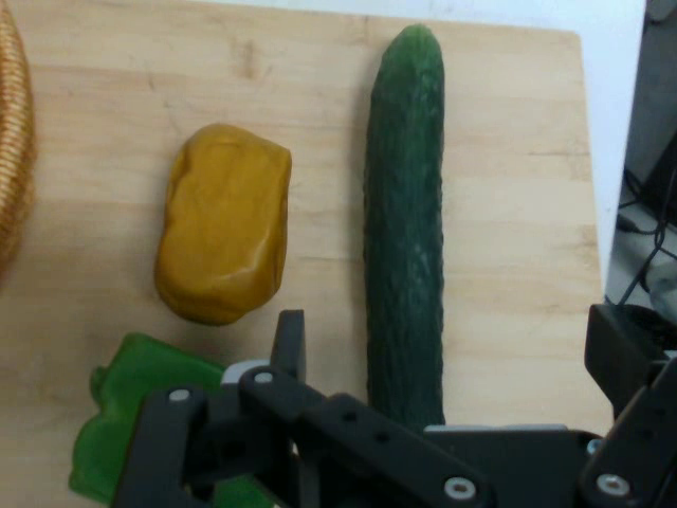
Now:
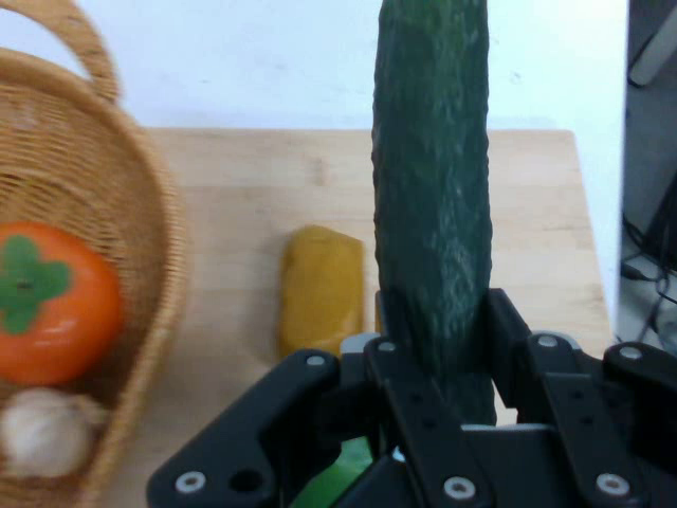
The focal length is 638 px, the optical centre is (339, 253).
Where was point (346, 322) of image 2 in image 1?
[255, 254]
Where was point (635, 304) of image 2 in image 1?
[625, 258]
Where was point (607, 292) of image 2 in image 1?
[602, 237]
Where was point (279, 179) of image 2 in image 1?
[194, 65]
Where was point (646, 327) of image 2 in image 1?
[634, 285]
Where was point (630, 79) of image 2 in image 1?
[644, 12]
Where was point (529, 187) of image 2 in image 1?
[517, 99]
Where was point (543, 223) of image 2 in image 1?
[530, 146]
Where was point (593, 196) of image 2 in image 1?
[597, 117]
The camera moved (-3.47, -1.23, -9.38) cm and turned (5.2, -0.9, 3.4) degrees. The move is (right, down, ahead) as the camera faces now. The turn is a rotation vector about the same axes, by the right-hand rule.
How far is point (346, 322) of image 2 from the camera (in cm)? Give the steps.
Same point in image 1: (255, 254)
Lens distortion: small
With the camera's turn undone = (255, 254) rotated by (-5.2, 0.9, -3.4) degrees = (267, 317)
Shift in x = 267 - 346 = -79 px
Pixels from centre = 267 - 339 = -72 px
Depth = (focal length * move right - pixels from centre * move ahead) / shift = (638 * (-3.47) - (-72) * (-9.38)) / (-79) = (-2213.86 - 675.36) / (-79) = -2889.22 / (-79) = 36.6 cm
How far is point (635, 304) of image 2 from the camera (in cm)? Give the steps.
Same point in image 1: (625, 258)
Lens distortion: small
With the camera's turn undone = (625, 258) rotated by (-5.2, 0.9, -3.4) degrees = (640, 299)
Shift in x = 640 - 635 = 5 px, too small to triangulate
Depth: about 105.7 cm
